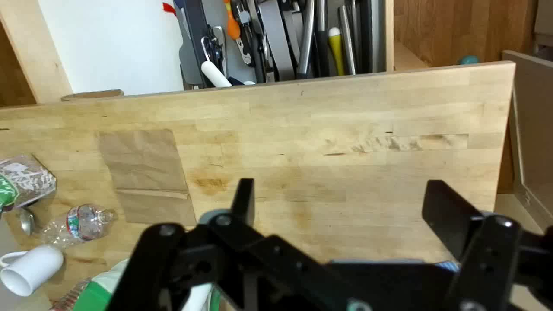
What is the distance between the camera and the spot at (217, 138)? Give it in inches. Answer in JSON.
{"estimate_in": 21.7}

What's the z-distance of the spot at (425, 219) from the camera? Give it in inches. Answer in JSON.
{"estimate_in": 6.2}

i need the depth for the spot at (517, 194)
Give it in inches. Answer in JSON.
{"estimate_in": 54.8}

